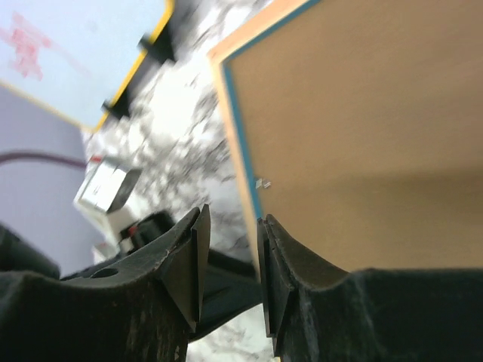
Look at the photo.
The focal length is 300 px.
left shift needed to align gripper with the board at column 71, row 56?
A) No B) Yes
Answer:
B)
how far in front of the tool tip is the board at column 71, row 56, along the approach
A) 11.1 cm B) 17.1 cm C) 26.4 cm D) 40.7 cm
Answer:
C)
